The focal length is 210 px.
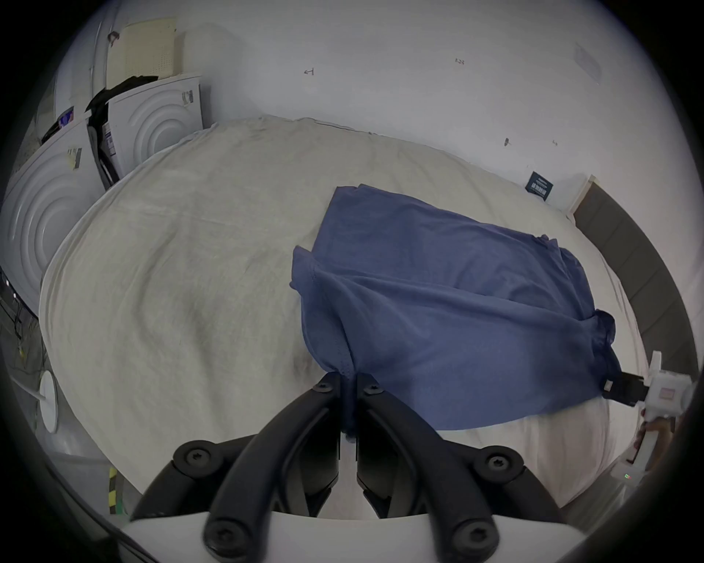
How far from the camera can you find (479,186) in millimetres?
512

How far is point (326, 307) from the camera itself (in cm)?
15.7

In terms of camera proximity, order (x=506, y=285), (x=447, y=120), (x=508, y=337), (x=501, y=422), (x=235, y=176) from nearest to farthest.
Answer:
(x=501, y=422)
(x=508, y=337)
(x=506, y=285)
(x=235, y=176)
(x=447, y=120)

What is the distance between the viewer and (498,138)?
26.67 inches

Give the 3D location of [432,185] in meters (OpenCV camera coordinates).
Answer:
(0.179, -0.219, 0.415)

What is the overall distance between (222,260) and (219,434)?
18.1 cm

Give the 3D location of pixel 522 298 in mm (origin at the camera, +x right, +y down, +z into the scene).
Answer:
(242, 22, 233)

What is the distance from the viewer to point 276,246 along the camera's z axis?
237mm

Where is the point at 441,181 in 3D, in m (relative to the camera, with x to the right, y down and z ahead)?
(0.220, -0.248, 0.447)

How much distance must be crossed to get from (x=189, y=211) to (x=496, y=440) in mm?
497

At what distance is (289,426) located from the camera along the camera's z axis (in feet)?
0.19

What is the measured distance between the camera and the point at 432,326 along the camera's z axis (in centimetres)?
18.6

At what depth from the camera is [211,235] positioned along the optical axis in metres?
0.23

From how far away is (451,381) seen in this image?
160 millimetres

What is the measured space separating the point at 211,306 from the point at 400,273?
20.2 cm

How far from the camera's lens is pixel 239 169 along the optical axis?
1.152 ft

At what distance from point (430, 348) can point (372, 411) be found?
11.9 centimetres

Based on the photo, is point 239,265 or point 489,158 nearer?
point 239,265

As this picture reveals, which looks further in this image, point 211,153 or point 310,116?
point 310,116

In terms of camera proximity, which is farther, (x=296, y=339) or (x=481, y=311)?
(x=481, y=311)

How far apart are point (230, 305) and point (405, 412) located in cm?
18.2

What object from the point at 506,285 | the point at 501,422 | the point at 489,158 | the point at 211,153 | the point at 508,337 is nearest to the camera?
the point at 501,422

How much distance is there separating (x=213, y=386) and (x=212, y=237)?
18.8cm
